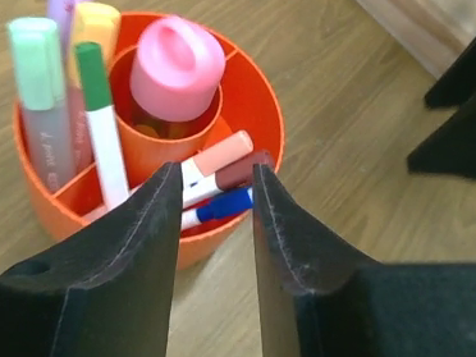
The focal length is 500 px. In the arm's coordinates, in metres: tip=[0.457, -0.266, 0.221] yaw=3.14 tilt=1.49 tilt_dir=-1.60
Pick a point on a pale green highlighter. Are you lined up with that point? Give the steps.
Pale green highlighter: at (39, 73)
Where the gripper would land if lowered straight down: (140, 323)
Gap right in the image ≈ -0.073 m
Gap up in the image ≈ 0.086 m
Image right, in the arm's axes = (cos(yaw), sin(yaw)) = (cos(3.14), sin(3.14)) = (-1.000, 0.002)
Image up, in the arm's axes = (-sin(yaw), cos(yaw)) = (-0.002, -1.000)
Move = gap right × image right + gap up × image up = -0.073 × (-1.000, 0.002) + 0.086 × (-0.002, -1.000) = (0.073, -0.086) m
Target = tip + move = (0.457, -0.266) + (0.073, -0.086) = (0.530, -0.352) m
Distance to move = √(0.073² + (-0.086)²) = 0.113 m
Lined up (within 0.02 m)? 0.113 ≥ 0.02, so no
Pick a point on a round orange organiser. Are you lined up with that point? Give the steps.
Round orange organiser: at (246, 97)
Where the gripper would land if lowered straight down: (140, 323)
Gap right in the image ≈ 0.047 m
Gap up in the image ≈ 0.128 m
Image right, in the arm's axes = (cos(yaw), sin(yaw)) = (cos(3.14), sin(3.14)) = (-1.000, 0.002)
Image up, in the arm's axes = (-sin(yaw), cos(yaw)) = (-0.002, -1.000)
Move = gap right × image right + gap up × image up = 0.047 × (-1.000, 0.002) + 0.128 × (-0.002, -1.000) = (-0.047, -0.128) m
Target = tip + move = (0.457, -0.266) + (-0.047, -0.128) = (0.410, -0.394) m
Distance to move = √((-0.047)² + (-0.128)²) = 0.136 m
Lined up (within 0.02 m)? 0.136 ≥ 0.02, so no
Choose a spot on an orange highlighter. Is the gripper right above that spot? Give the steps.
Orange highlighter: at (95, 30)
Where the gripper would land if lowered straight down: (140, 323)
Gap right in the image ≈ -0.050 m
Gap up in the image ≈ 0.110 m
Image right, in the arm's axes = (cos(yaw), sin(yaw)) = (cos(3.14), sin(3.14)) = (-1.000, 0.002)
Image up, in the arm's axes = (-sin(yaw), cos(yaw)) = (-0.002, -1.000)
Move = gap right × image right + gap up × image up = -0.050 × (-1.000, 0.002) + 0.110 × (-0.002, -1.000) = (0.050, -0.110) m
Target = tip + move = (0.457, -0.266) + (0.050, -0.110) = (0.507, -0.376) m
Distance to move = √(0.050² + (-0.110)²) = 0.121 m
Lined up (within 0.02 m)? 0.121 ≥ 0.02, so no
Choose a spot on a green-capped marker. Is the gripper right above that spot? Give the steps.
Green-capped marker: at (100, 126)
Where the gripper would land if lowered straight down: (140, 323)
Gap right in the image ≈ -0.039 m
Gap up in the image ≈ 0.062 m
Image right, in the arm's axes = (cos(yaw), sin(yaw)) = (cos(3.14), sin(3.14)) = (-1.000, 0.002)
Image up, in the arm's axes = (-sin(yaw), cos(yaw)) = (-0.002, -1.000)
Move = gap right × image right + gap up × image up = -0.039 × (-1.000, 0.002) + 0.062 × (-0.002, -1.000) = (0.039, -0.062) m
Target = tip + move = (0.457, -0.266) + (0.039, -0.062) = (0.496, -0.328) m
Distance to move = √(0.039² + (-0.062)²) = 0.073 m
Lined up (within 0.02 m)? 0.073 ≥ 0.02, so no
